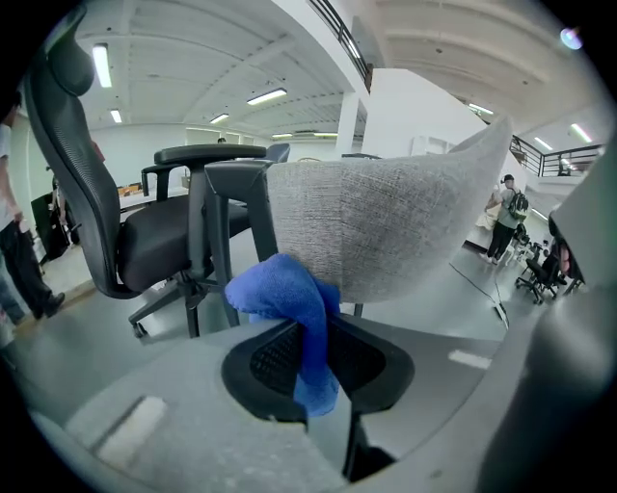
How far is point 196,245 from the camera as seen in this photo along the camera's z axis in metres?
0.276

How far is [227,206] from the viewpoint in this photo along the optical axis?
0.160 meters

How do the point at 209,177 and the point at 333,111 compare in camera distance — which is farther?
the point at 333,111

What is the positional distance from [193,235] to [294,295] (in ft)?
1.013

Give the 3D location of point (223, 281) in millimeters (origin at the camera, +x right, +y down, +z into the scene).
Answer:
(-152, 66, 232)

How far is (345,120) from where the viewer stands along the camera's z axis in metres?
2.217

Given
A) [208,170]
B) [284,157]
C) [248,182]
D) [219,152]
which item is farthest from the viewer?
[284,157]

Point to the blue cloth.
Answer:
(290, 308)

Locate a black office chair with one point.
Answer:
(154, 241)

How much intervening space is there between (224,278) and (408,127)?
13.057 feet

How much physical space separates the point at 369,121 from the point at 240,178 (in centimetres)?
407.4

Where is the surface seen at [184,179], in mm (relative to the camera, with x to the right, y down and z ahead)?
(-2987, -1553, 2696)

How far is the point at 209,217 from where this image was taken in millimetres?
167

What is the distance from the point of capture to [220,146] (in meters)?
0.223

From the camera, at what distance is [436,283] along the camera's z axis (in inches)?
42.06

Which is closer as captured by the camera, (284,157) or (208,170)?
(208,170)

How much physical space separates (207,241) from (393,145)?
3737mm

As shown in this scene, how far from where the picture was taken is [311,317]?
0.263ft

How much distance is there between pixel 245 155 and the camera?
0.901 ft
